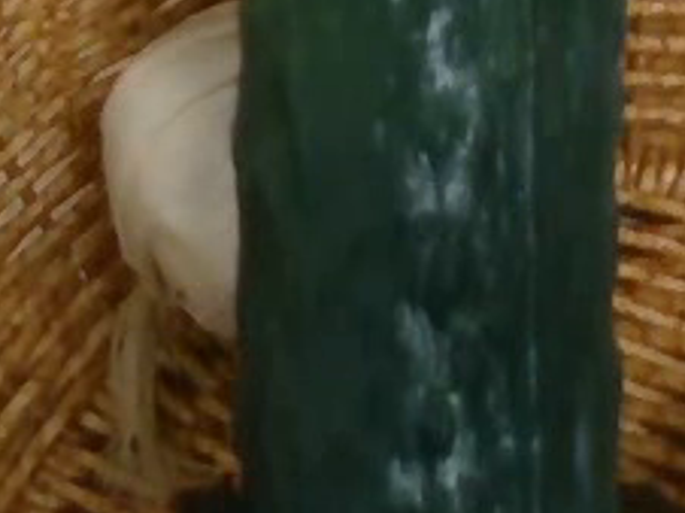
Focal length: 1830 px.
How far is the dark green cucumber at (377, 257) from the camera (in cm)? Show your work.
Actual size: about 3.4 cm
Endpoints: (244, 256), (616, 260)
Size in the image = sqrt((616 - 244)^2 + (260 - 256)^2) = 372 px
Depth = focal length * actual size / size in the image = 1830 * 3.4 / 372 = 16.7 cm
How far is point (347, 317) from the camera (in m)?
0.162
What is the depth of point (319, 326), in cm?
16.4
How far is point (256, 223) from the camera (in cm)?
17.0
